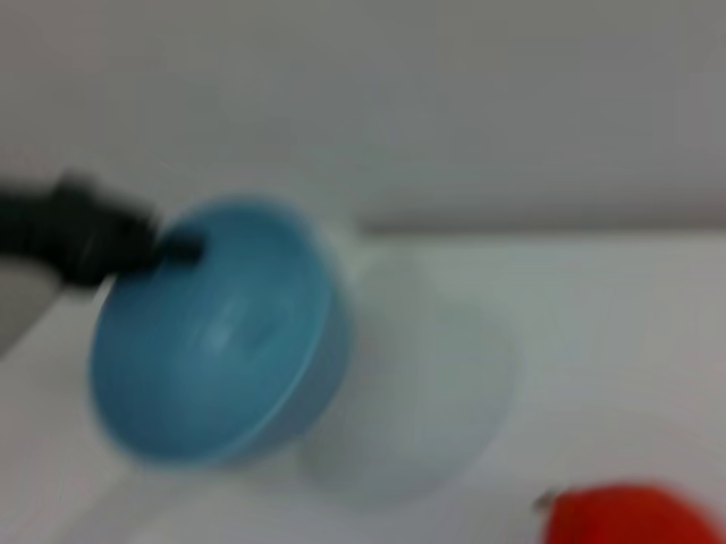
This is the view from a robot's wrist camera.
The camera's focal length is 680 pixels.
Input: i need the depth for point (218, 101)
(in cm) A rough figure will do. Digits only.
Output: 48
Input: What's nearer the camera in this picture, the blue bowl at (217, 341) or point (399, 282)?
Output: blue bowl at (217, 341)
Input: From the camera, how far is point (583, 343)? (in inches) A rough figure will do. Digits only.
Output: 15
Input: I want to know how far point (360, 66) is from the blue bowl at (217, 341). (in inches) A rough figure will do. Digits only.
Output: 7
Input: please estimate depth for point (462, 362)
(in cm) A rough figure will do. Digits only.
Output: 41
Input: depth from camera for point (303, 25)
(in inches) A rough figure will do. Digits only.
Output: 15
